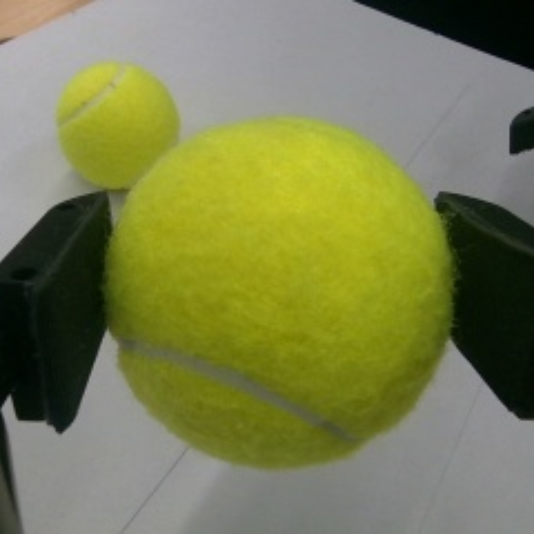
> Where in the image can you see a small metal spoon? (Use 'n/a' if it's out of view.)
n/a
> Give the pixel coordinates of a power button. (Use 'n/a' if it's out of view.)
n/a
